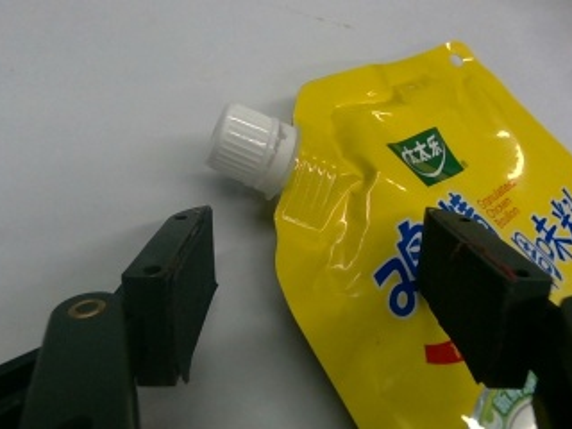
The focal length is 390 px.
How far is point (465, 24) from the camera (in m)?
0.21
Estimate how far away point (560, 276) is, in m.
0.13
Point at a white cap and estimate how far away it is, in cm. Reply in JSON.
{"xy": [251, 149], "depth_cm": 10.5}
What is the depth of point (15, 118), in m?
0.12
